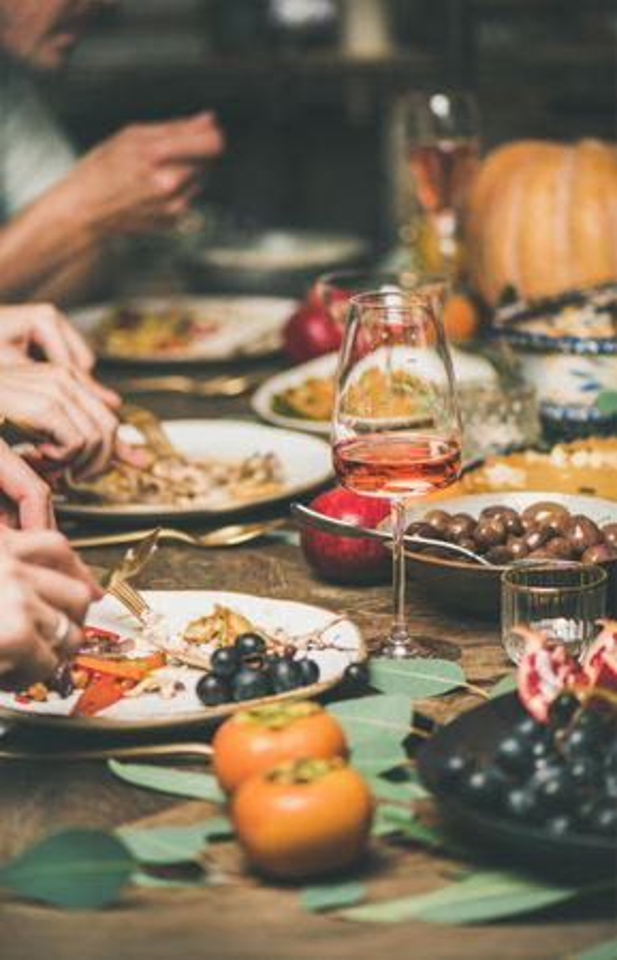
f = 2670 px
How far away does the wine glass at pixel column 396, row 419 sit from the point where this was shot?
160.4 cm

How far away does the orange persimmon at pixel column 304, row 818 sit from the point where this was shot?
130.5 cm

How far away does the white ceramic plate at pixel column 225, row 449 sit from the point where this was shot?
213.0 cm

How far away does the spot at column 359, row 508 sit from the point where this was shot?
178.8 cm

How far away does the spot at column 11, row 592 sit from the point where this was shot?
140.4 cm

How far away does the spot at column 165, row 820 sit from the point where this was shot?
140.1 cm

